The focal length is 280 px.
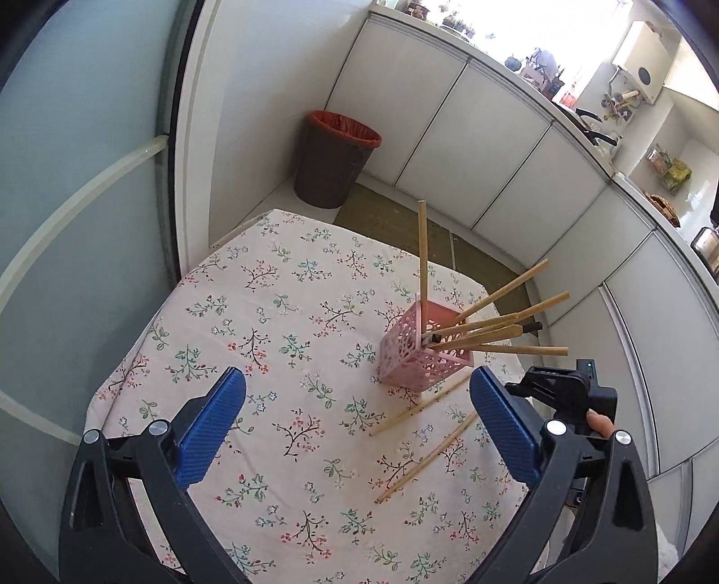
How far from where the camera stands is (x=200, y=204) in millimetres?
303

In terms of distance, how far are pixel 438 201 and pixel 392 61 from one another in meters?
0.63

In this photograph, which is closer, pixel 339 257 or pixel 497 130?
pixel 339 257

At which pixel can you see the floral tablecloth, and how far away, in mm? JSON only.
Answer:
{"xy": [279, 314], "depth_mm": 345}

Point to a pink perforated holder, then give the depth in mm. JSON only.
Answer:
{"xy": [422, 353], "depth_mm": 274}

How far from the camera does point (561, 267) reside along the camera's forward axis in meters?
1.01

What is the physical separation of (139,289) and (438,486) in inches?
17.10

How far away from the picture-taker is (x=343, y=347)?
0.35m

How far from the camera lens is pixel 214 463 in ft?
0.68

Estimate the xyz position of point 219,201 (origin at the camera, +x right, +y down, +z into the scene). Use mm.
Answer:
(-337, -225, 583)

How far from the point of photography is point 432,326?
0.34 m

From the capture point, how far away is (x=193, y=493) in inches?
6.94

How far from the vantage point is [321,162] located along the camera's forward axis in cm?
82.7

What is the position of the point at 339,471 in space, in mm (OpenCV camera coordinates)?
(-22, 189, 252)

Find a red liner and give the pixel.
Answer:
[346,128]

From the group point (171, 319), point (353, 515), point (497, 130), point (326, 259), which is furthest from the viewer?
point (497, 130)

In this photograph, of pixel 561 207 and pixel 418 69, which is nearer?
pixel 418 69

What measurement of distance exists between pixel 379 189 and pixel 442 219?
0.32 m

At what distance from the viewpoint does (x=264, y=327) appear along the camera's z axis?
32.5 centimetres

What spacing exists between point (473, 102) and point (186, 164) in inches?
39.49
